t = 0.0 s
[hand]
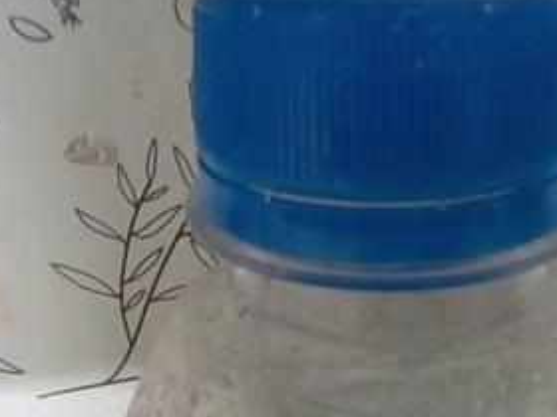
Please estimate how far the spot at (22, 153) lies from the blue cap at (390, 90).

6.1 cm.

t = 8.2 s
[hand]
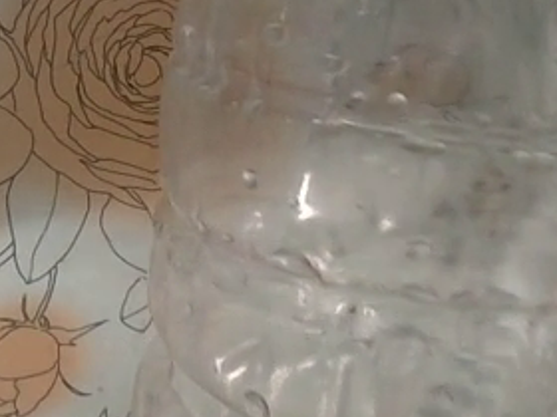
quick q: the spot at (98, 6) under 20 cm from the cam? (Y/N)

Y.

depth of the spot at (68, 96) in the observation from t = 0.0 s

10.1 cm.

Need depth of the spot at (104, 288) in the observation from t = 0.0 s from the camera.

11.1 cm.

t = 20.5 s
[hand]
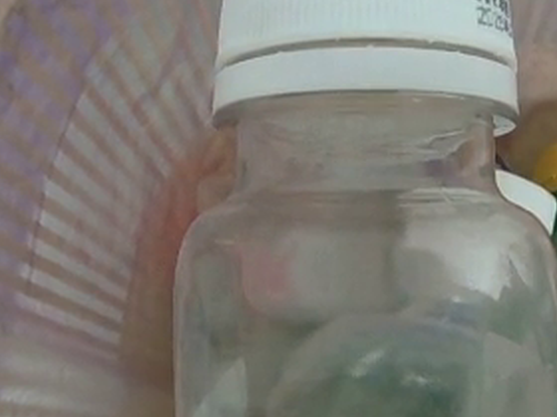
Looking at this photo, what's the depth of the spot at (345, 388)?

7.3 cm.

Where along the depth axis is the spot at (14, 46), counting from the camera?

12.7 cm.

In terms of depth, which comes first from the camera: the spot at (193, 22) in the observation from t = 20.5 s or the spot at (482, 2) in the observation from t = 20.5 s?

The spot at (482, 2) in the observation from t = 20.5 s.

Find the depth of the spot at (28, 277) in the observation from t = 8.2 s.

13.4 cm.

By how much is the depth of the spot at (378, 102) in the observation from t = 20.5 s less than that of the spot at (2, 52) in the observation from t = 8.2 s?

4.1 cm.

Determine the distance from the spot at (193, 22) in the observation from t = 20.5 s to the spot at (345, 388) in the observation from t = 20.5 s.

10.5 cm.

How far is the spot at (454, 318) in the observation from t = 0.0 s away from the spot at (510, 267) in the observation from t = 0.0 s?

0.7 cm.

